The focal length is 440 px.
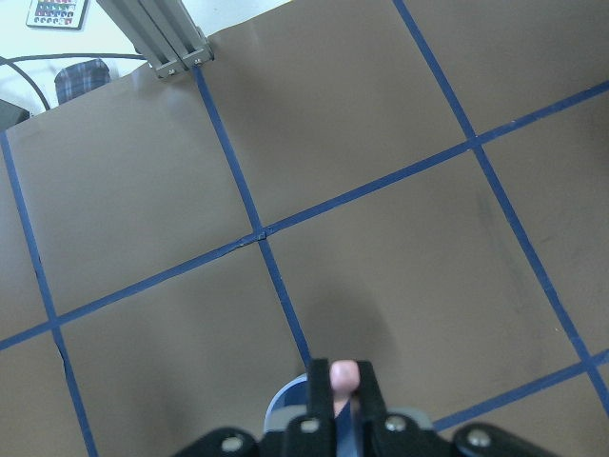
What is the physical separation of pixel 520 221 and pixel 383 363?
0.196 metres

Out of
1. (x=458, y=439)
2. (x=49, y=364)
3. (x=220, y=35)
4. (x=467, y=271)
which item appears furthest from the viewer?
(x=220, y=35)

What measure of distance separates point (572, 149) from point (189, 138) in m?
0.402

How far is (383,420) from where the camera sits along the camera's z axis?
0.375 ft

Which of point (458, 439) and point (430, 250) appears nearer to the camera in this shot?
point (458, 439)

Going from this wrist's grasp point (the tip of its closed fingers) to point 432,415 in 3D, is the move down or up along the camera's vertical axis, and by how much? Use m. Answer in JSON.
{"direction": "down", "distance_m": 0.120}

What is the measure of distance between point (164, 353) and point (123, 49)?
1.301 ft

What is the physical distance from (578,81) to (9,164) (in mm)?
637

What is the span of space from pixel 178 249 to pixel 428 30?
1.187ft

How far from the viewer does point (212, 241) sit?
0.473 metres

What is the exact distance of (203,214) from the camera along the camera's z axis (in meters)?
0.479

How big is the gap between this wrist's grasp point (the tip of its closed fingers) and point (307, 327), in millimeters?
290

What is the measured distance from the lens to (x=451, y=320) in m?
0.433

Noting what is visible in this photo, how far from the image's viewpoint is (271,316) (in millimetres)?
453

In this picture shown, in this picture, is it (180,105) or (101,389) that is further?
(180,105)

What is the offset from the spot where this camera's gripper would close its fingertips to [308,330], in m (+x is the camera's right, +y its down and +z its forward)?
(-0.009, 0.045, 0.286)

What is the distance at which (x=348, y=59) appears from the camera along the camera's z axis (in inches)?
19.24

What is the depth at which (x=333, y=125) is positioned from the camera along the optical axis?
0.478 metres

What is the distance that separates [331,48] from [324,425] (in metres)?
0.456

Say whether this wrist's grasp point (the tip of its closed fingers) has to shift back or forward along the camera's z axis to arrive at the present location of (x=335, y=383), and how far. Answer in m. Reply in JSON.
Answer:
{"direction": "back", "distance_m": 0.020}

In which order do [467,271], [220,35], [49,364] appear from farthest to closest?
1. [220,35]
2. [49,364]
3. [467,271]

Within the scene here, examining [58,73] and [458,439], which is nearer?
[458,439]

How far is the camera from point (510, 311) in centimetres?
42.8

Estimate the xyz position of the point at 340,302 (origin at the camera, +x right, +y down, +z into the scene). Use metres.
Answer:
(0.034, 0.075, 0.447)

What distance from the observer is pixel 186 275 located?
470 mm

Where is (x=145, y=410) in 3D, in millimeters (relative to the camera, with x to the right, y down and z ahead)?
(-165, 186, 452)

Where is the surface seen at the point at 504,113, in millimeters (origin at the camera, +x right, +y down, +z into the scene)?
(206, -119, 460)
